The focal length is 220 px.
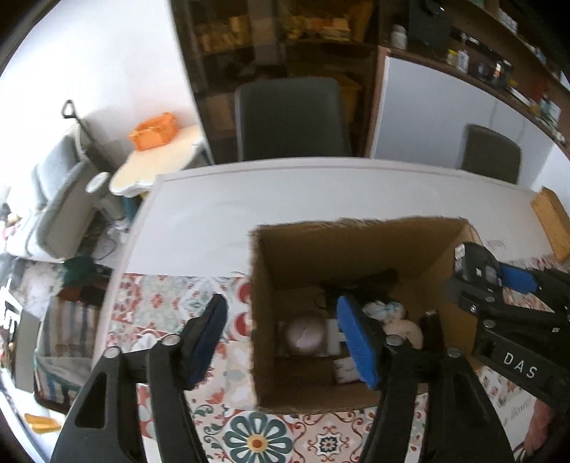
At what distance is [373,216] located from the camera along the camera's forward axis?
14.85 inches

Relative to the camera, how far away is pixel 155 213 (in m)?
0.43

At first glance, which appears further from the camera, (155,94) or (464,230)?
(155,94)

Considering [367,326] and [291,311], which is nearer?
[367,326]

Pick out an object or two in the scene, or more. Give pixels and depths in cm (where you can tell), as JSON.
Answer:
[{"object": "black cable", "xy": [370, 281]}, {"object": "open cardboard box", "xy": [360, 228], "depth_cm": 18.3}, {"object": "charger", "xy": [473, 265]}]

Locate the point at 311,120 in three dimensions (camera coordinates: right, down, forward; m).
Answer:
(0.099, -0.422, 0.670)

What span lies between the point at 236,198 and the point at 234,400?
35.8 cm

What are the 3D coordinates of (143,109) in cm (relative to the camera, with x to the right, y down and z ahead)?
(-95.9, -91.1, 106.8)

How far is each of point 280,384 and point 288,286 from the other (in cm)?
13.1

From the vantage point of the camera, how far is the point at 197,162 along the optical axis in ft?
3.50

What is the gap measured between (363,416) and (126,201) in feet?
4.70

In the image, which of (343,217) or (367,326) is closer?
(367,326)

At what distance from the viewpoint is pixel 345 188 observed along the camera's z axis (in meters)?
0.42

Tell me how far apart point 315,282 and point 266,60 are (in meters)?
0.94

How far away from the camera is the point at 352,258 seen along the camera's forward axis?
227 millimetres

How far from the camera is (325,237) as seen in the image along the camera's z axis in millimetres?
193

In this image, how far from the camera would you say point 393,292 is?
281mm

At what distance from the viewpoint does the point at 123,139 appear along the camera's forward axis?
4.046 ft
